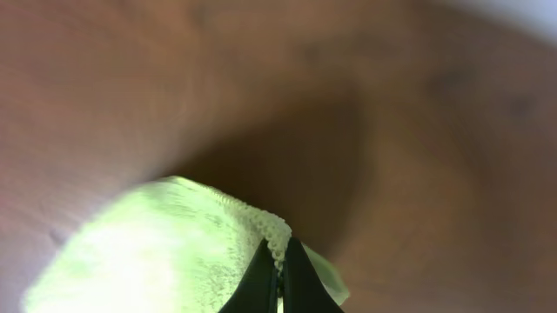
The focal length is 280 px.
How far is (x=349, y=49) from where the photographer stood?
26.8 centimetres

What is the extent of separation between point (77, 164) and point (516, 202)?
42.8cm

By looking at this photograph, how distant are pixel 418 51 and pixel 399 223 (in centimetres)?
17.0

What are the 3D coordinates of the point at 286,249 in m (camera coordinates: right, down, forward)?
(0.003, 0.028, 0.082)

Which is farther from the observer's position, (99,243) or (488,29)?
(488,29)

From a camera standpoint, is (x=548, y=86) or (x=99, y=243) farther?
(x=548, y=86)

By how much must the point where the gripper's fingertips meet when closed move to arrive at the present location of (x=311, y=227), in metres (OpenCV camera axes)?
(0.034, 0.034, 0.175)

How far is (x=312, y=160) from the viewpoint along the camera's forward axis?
0.268m

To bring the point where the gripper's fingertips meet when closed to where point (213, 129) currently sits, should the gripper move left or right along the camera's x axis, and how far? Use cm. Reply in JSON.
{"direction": "left", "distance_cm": 5.7}

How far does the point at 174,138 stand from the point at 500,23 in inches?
13.40

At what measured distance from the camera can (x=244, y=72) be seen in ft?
0.854

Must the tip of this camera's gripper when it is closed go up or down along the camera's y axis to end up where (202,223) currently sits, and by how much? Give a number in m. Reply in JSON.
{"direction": "down", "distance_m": 0.026}

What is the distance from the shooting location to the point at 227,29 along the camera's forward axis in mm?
258

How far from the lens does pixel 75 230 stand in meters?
0.251

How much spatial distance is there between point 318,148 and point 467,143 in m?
0.154

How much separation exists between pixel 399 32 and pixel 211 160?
21.7 cm

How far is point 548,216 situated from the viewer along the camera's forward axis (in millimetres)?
291

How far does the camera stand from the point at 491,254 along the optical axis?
28.7cm

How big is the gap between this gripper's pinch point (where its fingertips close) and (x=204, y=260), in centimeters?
17.9

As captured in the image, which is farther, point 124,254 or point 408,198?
point 408,198

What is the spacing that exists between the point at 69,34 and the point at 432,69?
339 mm

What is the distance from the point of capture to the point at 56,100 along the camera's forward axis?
0.247 metres

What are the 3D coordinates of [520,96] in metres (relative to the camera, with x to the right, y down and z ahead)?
(0.249, -0.060, 0.285)

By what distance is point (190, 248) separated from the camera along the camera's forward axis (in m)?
0.251

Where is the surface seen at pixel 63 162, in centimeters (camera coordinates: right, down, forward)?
(-18.9, 0.6, 24.9)
